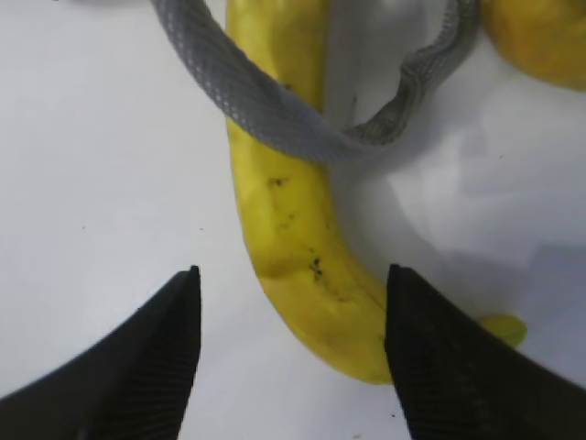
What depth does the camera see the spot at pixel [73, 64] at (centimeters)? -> 17.8 cm
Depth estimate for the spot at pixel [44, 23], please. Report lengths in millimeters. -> 176 mm
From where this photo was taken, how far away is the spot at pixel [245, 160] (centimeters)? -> 14.1 cm
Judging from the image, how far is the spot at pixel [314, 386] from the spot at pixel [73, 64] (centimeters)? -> 16.6 cm
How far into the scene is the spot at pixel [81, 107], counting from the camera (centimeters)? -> 18.1 cm
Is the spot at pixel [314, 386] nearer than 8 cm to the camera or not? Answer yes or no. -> no
